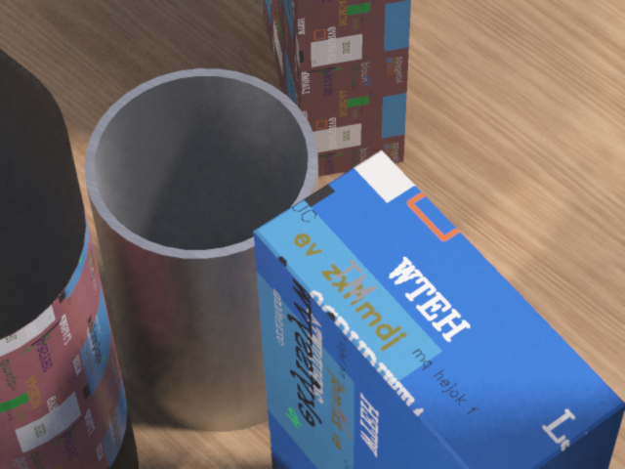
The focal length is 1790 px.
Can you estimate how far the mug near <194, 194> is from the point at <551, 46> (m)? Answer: I get 0.177 m.
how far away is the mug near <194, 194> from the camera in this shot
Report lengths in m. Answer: The depth is 0.623 m.
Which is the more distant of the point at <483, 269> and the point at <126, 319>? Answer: The point at <126, 319>, by depth.
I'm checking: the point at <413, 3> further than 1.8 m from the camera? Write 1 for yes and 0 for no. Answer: 0
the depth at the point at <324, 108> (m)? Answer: About 0.649 m.
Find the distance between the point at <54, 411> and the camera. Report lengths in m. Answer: 0.518 m.
